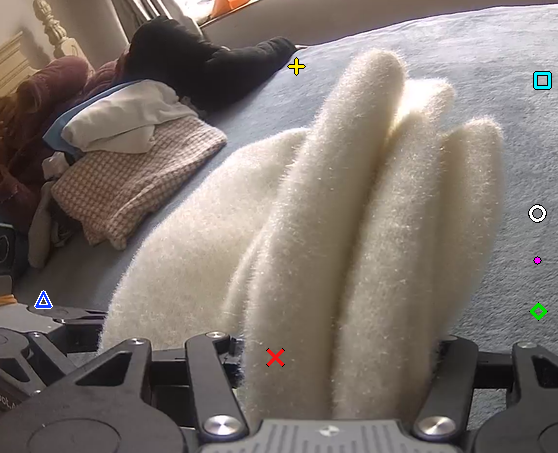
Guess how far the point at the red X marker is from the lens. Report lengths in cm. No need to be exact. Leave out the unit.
8
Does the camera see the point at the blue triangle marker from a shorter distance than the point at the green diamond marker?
no
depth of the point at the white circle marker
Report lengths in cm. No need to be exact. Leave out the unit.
27
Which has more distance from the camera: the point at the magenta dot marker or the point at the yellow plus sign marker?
point at the yellow plus sign marker
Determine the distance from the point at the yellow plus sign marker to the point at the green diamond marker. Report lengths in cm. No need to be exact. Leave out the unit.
82
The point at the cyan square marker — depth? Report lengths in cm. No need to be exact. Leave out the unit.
39
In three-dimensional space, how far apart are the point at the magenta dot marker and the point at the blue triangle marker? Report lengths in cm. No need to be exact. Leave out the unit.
83
